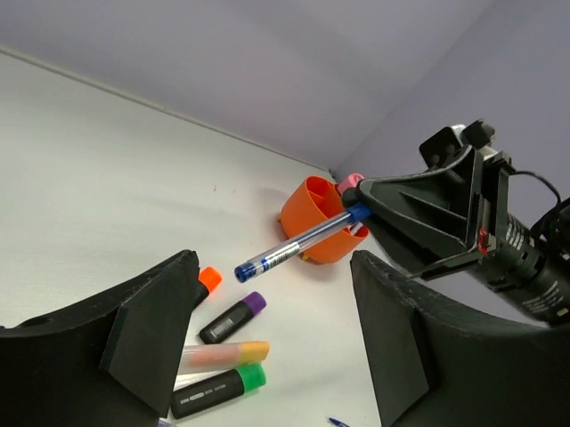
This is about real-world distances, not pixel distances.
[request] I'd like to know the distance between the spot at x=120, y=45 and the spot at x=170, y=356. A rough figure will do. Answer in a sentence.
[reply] The vector from the spot at x=120, y=45 to the spot at x=170, y=356 has a length of 63 cm.
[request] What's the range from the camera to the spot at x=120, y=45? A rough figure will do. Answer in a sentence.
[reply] The estimated depth of the spot at x=120, y=45 from the camera is 59 cm.
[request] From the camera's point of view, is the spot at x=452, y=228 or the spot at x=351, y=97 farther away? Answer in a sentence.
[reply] When the spot at x=351, y=97 and the spot at x=452, y=228 are compared by camera distance, the farther is the spot at x=351, y=97.
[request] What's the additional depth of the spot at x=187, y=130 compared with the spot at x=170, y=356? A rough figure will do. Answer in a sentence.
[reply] The spot at x=187, y=130 is more remote from the camera than the spot at x=170, y=356 by 55 cm.
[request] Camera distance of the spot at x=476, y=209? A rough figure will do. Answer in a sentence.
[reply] The camera is separated from the spot at x=476, y=209 by 23 cm.
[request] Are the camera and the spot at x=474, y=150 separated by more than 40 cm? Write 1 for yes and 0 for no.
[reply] 0
